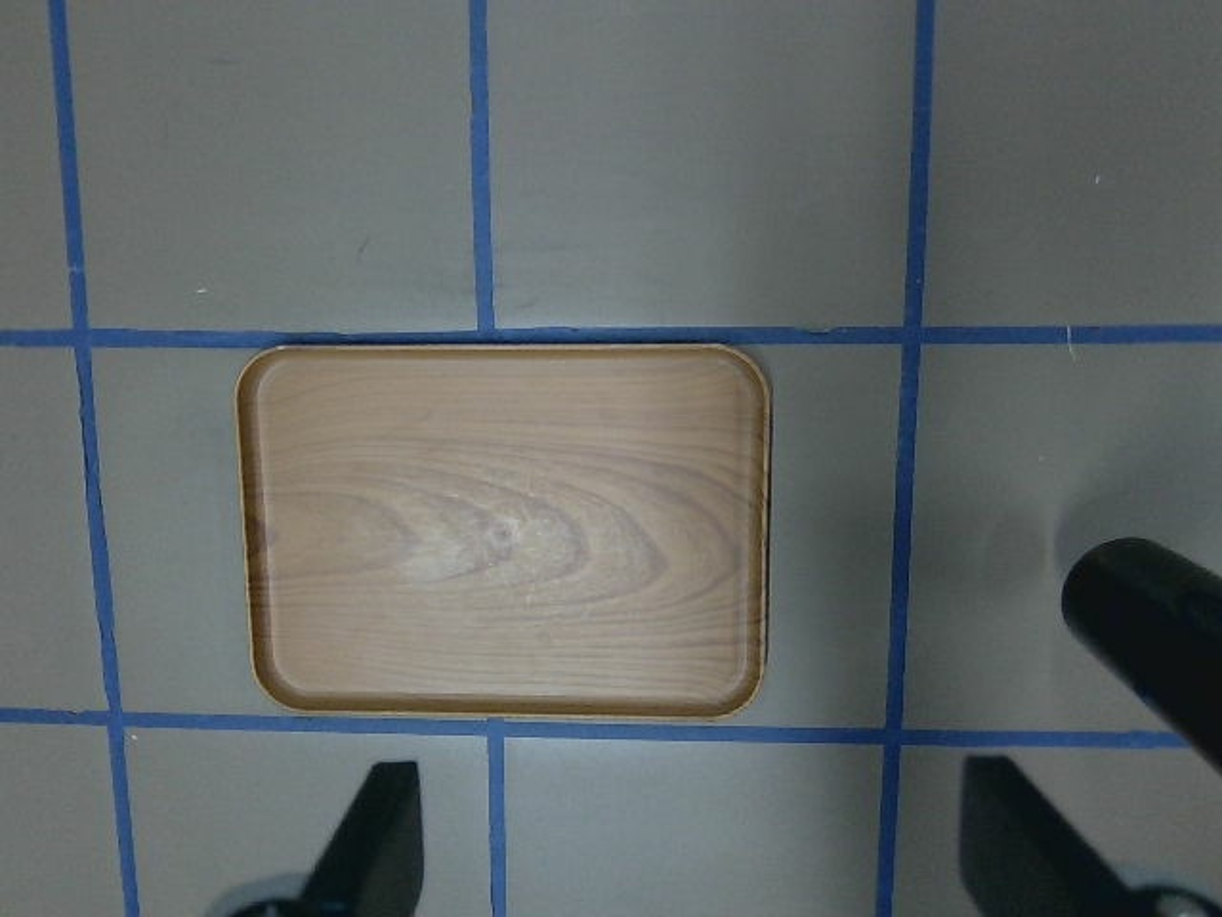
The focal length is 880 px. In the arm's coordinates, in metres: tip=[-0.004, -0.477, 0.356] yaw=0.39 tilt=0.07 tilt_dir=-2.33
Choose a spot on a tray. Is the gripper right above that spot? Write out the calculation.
Tray: pixel (493, 530)
Where the gripper would land: (675, 477)
Error right in the picture ≈ -0.108 m
Error up in the picture ≈ -0.032 m
Picture right, in the arm's axes = (cos(yaw), sin(yaw)) = (cos(0.39), sin(0.39)) = (0.925, 0.380)
Picture up, in the arm's axes = (-sin(yaw), cos(yaw)) = (-0.380, 0.925)
Move = error right × picture right + error up × picture up = -0.108 × (0.925, 0.380) + (-0.032) × (-0.380, 0.925) = (-0.088, -0.071) m
Goal = tip + move = (-0.004, -0.477) + (-0.088, -0.071) = (-0.092, -0.548) m
Distance to move = √((-0.088)² + (-0.071)²) = 0.113 m
Lined up (within 0.02 m)? 0.113 ≥ 0.02, so no
